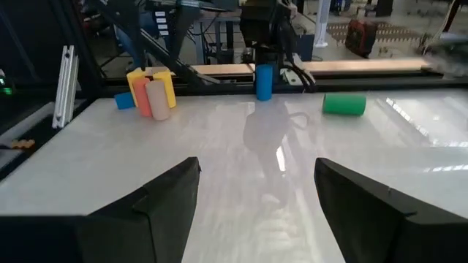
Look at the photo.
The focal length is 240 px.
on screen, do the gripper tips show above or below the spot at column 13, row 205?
The gripper tips appear above the spot at column 13, row 205 in the photo.
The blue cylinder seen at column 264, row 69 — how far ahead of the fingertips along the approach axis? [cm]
Something like 33.6 cm.
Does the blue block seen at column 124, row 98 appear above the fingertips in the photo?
Yes.
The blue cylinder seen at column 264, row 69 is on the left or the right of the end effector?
right
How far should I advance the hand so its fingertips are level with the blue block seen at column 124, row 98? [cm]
Roughly 33.0 cm ahead of the tips.
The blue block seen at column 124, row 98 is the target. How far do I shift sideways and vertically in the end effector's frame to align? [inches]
Go 8.3 in left and 1.6 in down.
